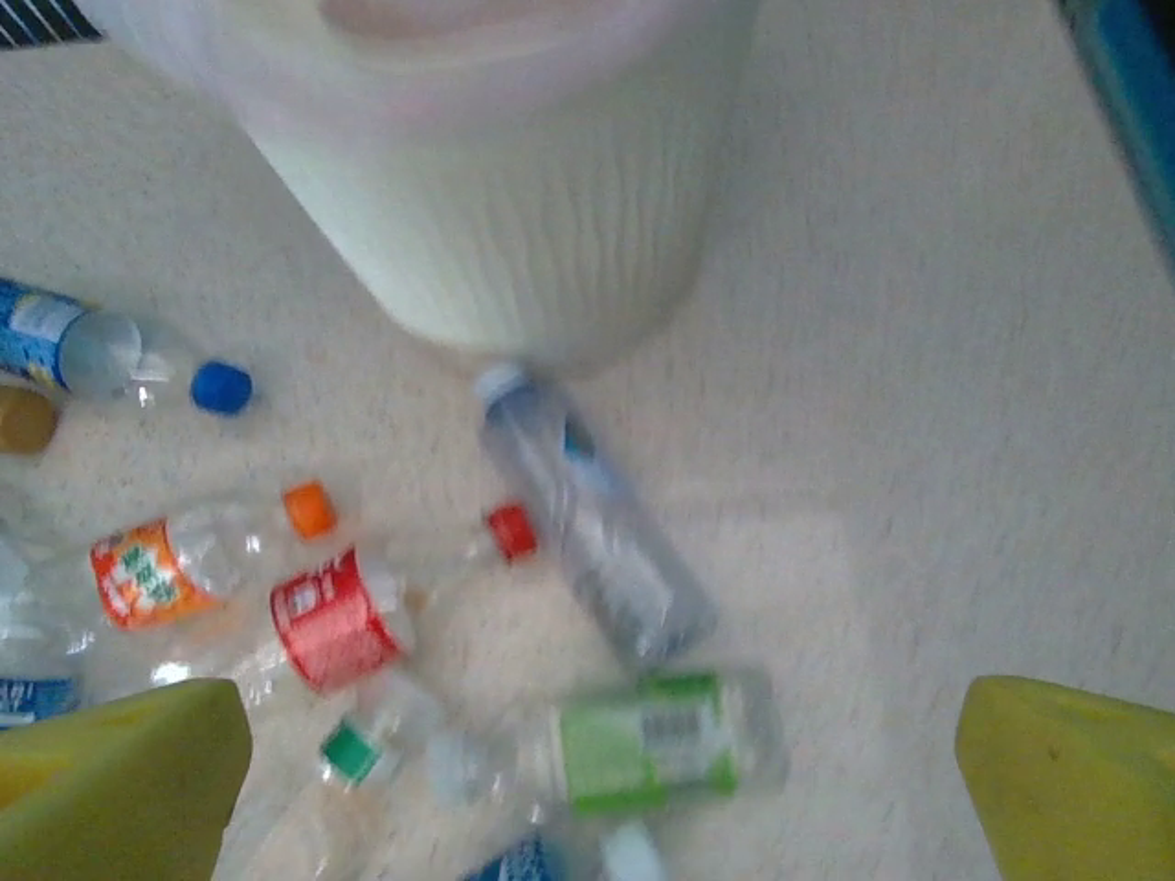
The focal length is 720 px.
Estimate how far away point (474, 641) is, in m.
0.383
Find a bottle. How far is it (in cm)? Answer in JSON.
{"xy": [630, 579], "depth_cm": 33.7}
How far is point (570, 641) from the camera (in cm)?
37.9
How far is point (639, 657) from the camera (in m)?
0.335
